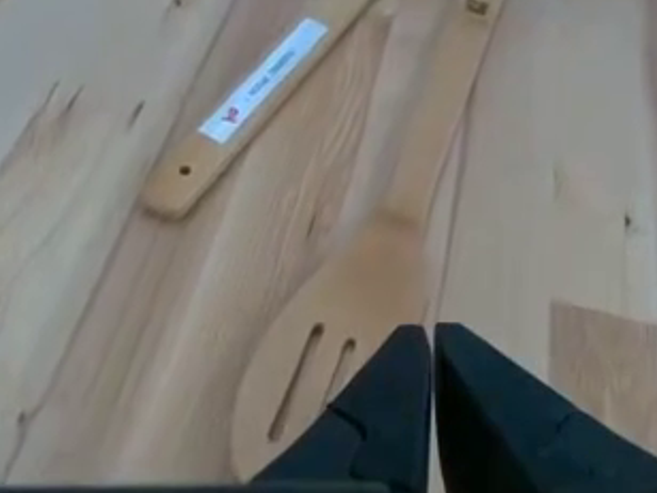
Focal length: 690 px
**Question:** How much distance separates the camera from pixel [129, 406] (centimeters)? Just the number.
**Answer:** 22.6

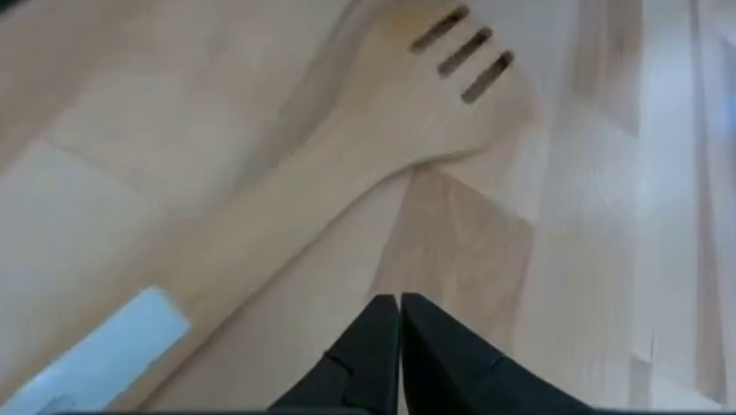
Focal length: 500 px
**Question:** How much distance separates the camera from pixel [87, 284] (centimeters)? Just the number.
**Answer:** 10.5

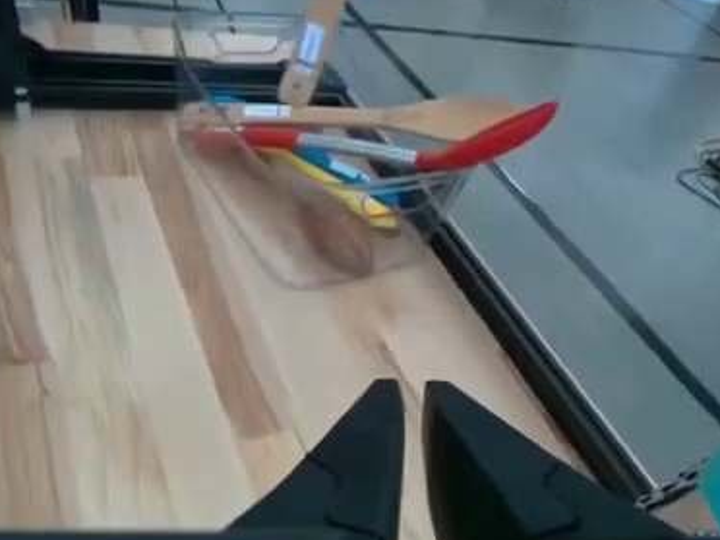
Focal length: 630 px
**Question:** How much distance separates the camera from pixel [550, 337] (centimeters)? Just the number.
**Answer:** 191.1

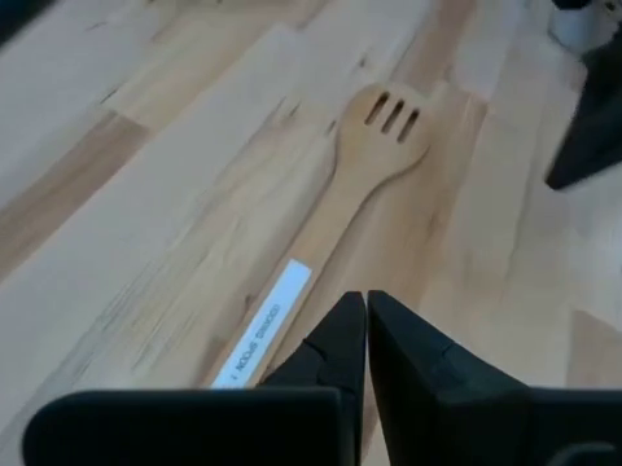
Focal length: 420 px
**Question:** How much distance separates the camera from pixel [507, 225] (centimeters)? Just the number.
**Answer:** 26.4

